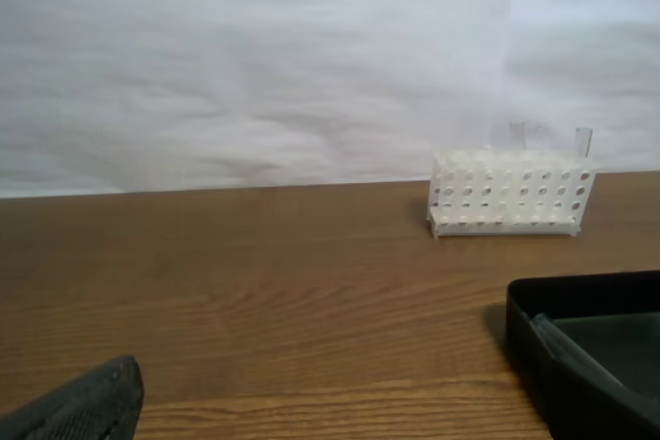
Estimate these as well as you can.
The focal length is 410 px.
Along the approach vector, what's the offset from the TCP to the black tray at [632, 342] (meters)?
0.203 m
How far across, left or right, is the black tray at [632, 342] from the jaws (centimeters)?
24.1 cm right
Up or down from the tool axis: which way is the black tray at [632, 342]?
down
